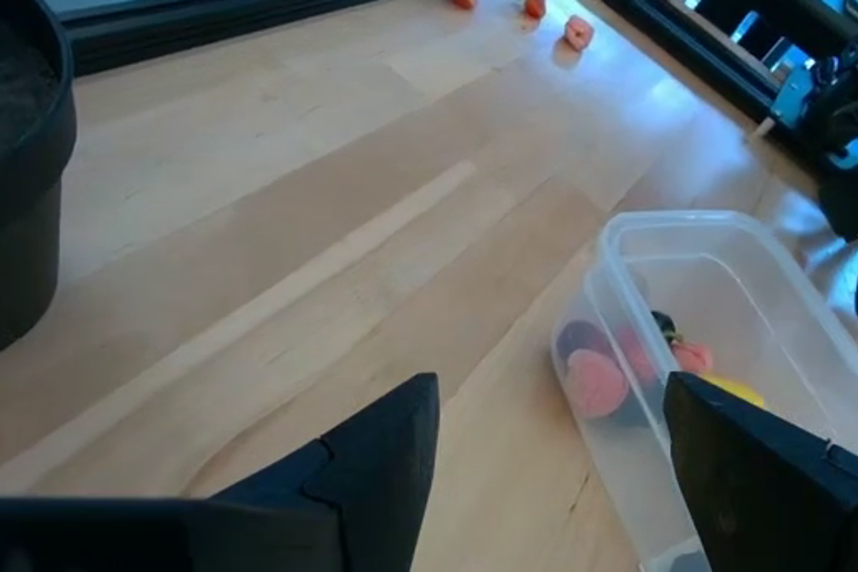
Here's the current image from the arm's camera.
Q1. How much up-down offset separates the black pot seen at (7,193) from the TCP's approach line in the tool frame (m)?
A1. 0.04 m up

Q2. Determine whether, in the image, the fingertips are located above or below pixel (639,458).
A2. above

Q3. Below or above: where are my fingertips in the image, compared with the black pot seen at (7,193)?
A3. below

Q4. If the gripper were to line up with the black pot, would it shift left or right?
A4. left

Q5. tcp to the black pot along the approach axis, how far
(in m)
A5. approximately 0.04 m

